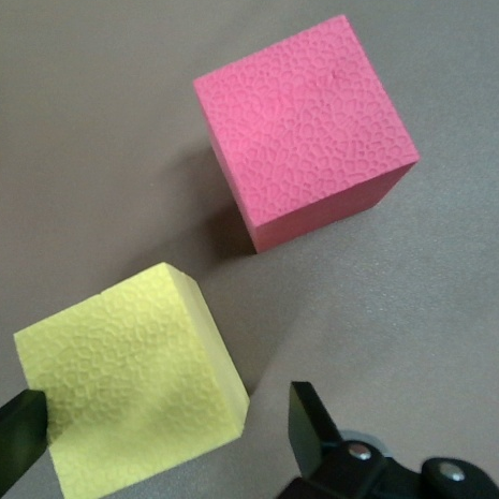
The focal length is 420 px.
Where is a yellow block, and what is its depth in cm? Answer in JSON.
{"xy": [132, 367], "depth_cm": 13.8}
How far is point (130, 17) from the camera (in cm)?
23.1
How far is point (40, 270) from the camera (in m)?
0.216
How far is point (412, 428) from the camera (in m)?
0.180
